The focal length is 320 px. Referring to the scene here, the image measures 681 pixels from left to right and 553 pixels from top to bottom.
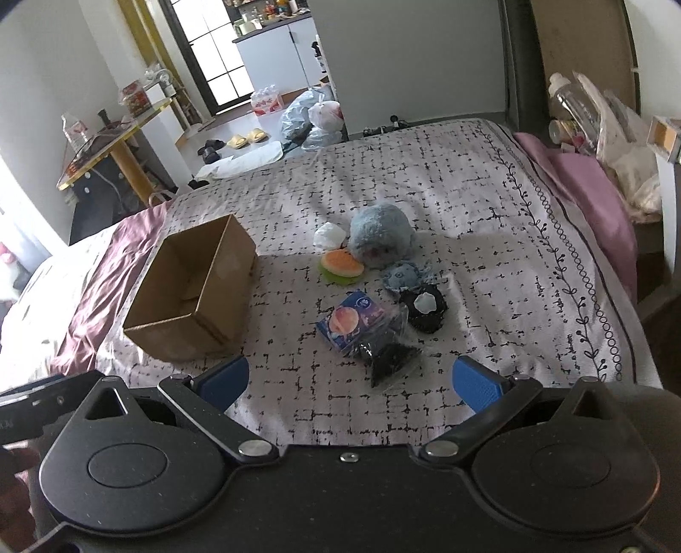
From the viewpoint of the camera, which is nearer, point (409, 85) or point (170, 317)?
point (170, 317)

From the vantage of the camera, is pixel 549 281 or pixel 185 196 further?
pixel 185 196

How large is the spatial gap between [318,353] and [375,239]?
151 mm

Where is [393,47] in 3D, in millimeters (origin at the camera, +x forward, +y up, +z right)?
(1153, 1069, 201)

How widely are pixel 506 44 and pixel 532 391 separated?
165.0cm

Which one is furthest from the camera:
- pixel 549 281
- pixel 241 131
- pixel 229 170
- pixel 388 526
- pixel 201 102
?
pixel 201 102

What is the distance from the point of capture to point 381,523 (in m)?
0.039

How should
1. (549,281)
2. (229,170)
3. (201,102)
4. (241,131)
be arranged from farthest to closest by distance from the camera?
1. (201,102)
2. (241,131)
3. (229,170)
4. (549,281)

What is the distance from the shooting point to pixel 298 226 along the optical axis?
1.748ft

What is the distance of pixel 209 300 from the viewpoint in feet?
1.115

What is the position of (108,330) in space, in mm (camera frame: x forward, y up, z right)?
(501, -98, -486)

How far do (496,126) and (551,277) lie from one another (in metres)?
0.435

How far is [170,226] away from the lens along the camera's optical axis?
68.0 cm

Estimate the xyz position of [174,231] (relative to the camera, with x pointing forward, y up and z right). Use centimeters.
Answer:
(67.2, 12.1, -41.6)

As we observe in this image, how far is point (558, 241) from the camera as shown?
0.358 meters

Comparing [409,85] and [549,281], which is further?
[409,85]

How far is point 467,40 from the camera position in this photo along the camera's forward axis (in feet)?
3.583

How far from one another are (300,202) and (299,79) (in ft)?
7.309

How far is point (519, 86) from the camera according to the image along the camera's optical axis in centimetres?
54.4

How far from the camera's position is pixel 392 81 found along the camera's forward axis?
1.287m

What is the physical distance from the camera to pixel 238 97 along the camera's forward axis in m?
2.655

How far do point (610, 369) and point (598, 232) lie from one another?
0.237 metres

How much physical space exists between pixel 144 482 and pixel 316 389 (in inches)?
12.15
